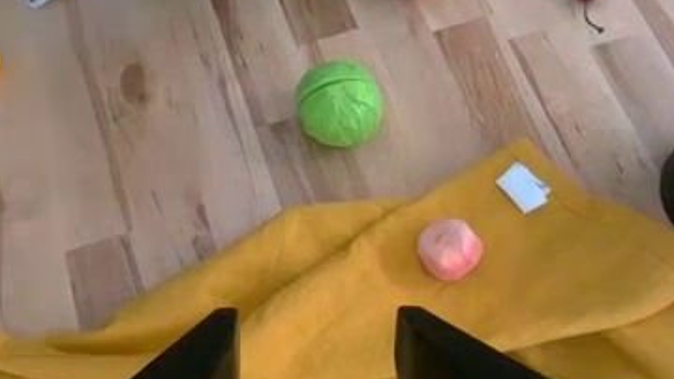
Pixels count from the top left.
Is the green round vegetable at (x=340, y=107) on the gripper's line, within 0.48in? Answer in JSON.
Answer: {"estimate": false}
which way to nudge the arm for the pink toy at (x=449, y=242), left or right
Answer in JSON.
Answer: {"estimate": "right"}
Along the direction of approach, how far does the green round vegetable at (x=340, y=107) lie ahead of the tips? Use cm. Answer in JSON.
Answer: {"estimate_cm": 25.1}
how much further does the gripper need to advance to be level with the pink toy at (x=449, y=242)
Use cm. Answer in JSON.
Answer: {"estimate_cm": 19.7}
